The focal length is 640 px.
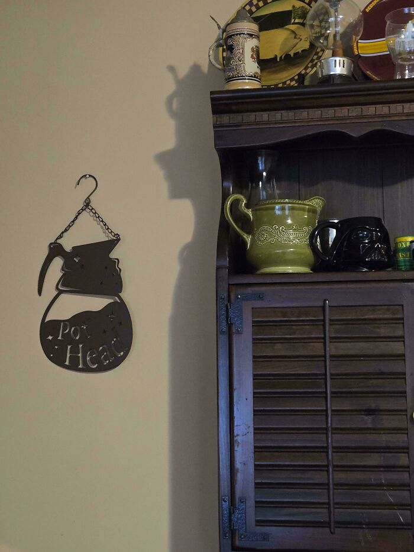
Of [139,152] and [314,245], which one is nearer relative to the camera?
[314,245]

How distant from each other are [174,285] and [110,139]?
472mm

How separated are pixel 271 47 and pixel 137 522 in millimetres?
1316

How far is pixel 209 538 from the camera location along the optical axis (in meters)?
1.68

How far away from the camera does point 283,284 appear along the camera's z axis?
4.70 ft

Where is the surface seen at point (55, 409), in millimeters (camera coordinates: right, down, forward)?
(-428, 377, 1802)

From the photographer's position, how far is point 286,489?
4.56 feet

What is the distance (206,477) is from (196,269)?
1.83ft

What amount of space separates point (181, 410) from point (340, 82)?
0.93 metres

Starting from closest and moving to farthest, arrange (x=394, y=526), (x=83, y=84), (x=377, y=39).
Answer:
1. (x=394, y=526)
2. (x=377, y=39)
3. (x=83, y=84)

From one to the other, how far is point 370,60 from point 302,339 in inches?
28.5

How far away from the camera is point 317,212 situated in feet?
5.09

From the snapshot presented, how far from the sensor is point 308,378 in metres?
1.41

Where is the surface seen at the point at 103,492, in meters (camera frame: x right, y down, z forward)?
(-0.28, 0.59, 1.75)

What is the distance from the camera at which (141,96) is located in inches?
73.1

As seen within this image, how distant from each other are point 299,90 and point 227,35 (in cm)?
26

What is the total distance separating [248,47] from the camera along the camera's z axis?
1516 mm

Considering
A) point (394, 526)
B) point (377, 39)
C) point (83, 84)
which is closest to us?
point (394, 526)

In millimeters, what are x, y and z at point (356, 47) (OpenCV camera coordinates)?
(373, -571, 1595)

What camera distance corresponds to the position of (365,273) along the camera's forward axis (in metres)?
1.41

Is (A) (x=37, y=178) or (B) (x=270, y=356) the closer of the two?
(B) (x=270, y=356)

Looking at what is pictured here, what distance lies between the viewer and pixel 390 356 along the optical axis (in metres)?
1.39

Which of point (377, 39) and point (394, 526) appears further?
point (377, 39)
